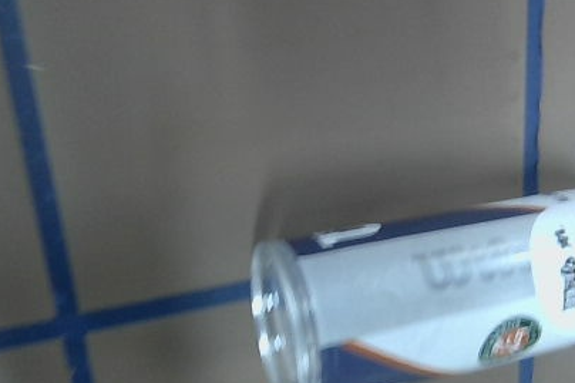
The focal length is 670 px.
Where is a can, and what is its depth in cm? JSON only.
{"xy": [367, 309], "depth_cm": 26.4}
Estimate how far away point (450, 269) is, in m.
0.278
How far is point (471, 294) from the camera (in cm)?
27.8
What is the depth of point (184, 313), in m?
0.317
